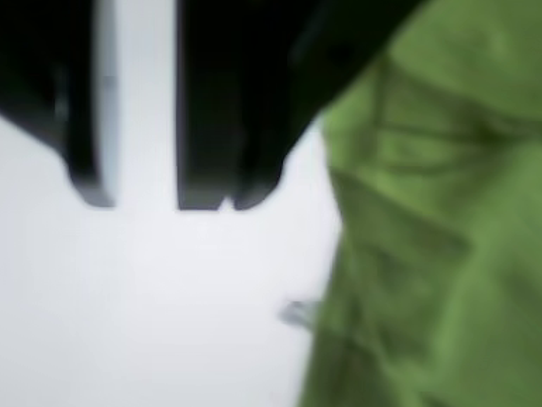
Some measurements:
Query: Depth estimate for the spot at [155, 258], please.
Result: ~24.9 centimeters
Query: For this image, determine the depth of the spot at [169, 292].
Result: ~24.5 centimeters
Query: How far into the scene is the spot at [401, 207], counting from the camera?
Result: ~19.3 centimeters
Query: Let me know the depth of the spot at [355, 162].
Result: ~20.0 centimeters
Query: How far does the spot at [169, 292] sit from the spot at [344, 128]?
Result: ~8.3 centimeters
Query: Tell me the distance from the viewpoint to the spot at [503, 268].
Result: ~17.9 centimeters
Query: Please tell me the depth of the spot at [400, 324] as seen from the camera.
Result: ~19.5 centimeters
